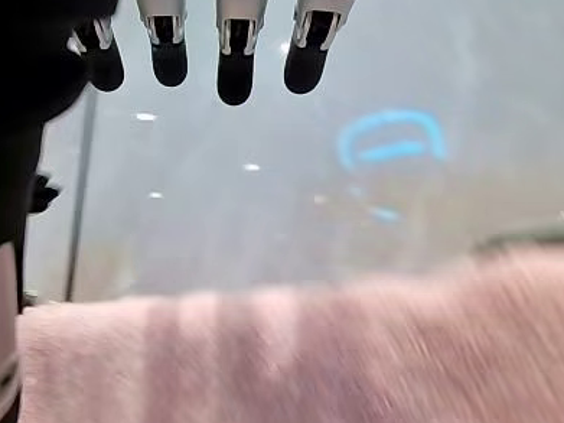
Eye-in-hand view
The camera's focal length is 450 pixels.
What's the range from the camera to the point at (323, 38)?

0.160m

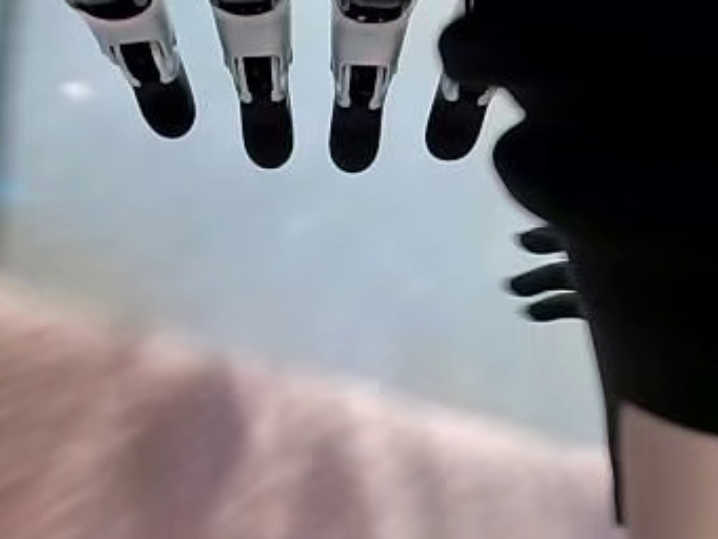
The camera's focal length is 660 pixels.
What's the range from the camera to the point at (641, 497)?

0.077m

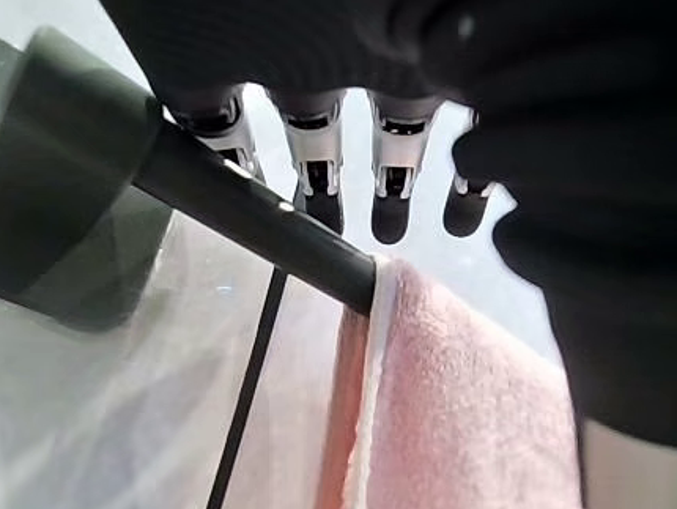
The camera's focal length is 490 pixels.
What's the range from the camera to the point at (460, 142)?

0.073m

